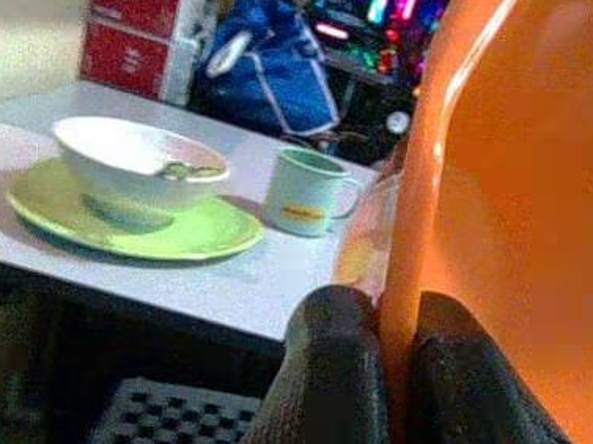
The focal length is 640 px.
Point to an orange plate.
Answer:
(551, 191)

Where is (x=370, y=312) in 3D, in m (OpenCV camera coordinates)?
(0.010, 0.012, 0.084)

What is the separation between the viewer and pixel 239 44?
116.4 cm

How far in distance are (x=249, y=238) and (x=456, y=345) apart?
522 mm

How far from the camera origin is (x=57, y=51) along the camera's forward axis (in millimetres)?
1028

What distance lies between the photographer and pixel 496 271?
0.589ft

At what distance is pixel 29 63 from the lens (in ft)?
3.142

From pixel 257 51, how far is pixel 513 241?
1.056 meters

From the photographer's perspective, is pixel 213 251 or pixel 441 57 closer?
pixel 441 57

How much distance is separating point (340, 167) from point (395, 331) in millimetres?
621

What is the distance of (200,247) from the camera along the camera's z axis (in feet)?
1.824

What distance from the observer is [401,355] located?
0.080 metres

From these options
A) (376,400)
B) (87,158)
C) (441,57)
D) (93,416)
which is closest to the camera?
(376,400)

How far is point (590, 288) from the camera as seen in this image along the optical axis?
18.9cm

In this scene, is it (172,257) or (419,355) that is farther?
(172,257)

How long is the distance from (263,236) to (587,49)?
1.654 feet

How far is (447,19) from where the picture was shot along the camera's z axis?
10.0cm

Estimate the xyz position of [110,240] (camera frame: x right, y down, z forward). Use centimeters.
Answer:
(-14.7, 1.6, 51.8)
